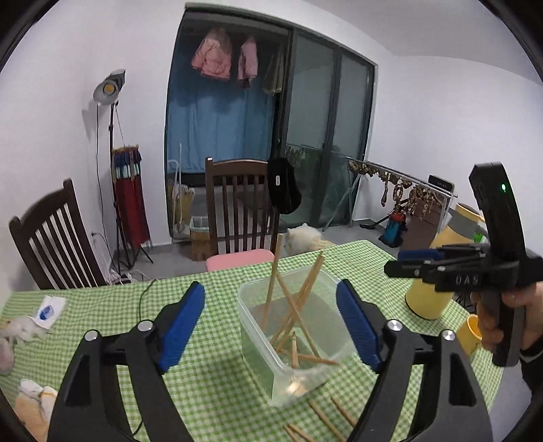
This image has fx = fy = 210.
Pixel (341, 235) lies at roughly 103 in from the camera.
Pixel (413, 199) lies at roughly 70 in from the camera.
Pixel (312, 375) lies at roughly 7 in from the camera.
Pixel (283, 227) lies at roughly 98 in from the camera.
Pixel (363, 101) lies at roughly 84 in from the camera.
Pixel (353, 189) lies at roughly 104 in from the camera.
